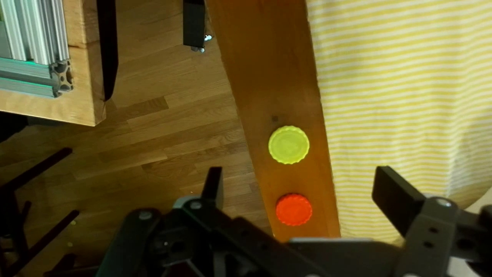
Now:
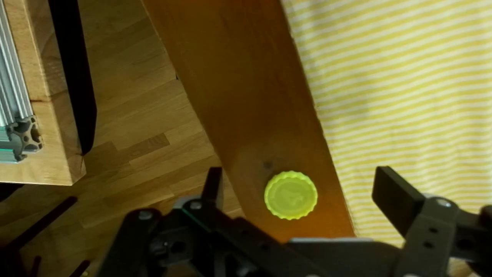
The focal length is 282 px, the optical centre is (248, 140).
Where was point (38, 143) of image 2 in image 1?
[70, 84]
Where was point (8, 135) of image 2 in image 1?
[50, 74]
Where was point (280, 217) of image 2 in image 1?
[278, 161]
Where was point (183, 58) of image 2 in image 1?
[223, 25]
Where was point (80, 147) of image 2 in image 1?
[104, 93]
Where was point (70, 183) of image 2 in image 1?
[93, 124]
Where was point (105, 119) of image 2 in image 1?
hidden
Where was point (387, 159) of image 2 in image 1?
[369, 134]
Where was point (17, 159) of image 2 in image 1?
[55, 95]
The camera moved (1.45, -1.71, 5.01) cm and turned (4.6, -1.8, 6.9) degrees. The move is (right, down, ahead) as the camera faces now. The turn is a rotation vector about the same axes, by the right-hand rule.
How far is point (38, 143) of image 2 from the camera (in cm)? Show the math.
Match in image 1: (70, 84)
Lens distortion: small
Without the rotation = (70, 84) rotated by (-4.6, 1.8, -6.9) degrees = (80, 129)
Parallax in x = 80 - 38 = 42 px
Pixels from centre = 80 - 248 = -168 px
Depth = (focal length * move right - pixels from centre * move ahead) / parallax = (282 * 1.45 - (-168) * 5.01) / 42 = (408.9 - (-841.68)) / 42 = 1250.58 / 42 = 29.8 cm
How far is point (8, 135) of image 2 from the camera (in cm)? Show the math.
Match in image 1: (50, 74)
Lens distortion: small
Without the rotation = (50, 74) rotated by (-4.6, 1.8, -6.9) degrees = (60, 121)
Parallax in x = 60 - 8 = 52 px
Pixels from centre = 60 - 248 = -188 px
Depth = (focal length * move right - pixels from centre * move ahead) / parallax = (282 * 1.45 - (-188) * 5.01) / 52 = (408.9 - (-941.88)) / 52 = 1350.78 / 52 = 26.0 cm
